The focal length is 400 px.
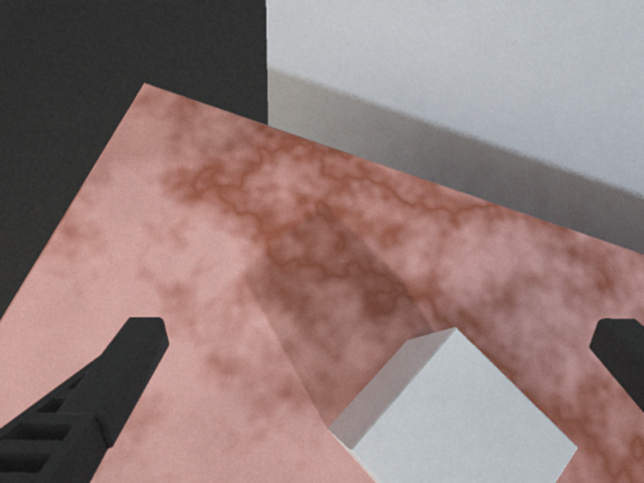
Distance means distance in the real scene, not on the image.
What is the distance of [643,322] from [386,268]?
0.126 metres

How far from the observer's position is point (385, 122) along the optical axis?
1.549 ft

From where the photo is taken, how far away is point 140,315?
0.531 feet

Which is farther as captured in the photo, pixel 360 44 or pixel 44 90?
pixel 44 90

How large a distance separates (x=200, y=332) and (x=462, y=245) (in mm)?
125

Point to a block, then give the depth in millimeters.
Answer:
[449, 421], 116 millimeters

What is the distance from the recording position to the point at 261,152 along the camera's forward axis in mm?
193

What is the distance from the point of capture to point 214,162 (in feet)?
0.617

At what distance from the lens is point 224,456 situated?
14.9cm

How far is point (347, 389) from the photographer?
0.162 m

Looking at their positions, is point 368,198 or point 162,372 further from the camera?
point 368,198

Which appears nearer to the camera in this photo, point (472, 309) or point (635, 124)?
point (472, 309)

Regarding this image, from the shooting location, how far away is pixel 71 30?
0.999 metres

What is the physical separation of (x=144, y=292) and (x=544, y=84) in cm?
37.6

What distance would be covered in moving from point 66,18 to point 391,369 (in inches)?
49.48

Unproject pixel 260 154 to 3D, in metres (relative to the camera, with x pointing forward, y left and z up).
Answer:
(0.192, 0.030, 0.042)

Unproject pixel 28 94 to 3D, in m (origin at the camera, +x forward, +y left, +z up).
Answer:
(0.927, 0.688, 0.346)

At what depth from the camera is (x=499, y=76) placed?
36.8 cm
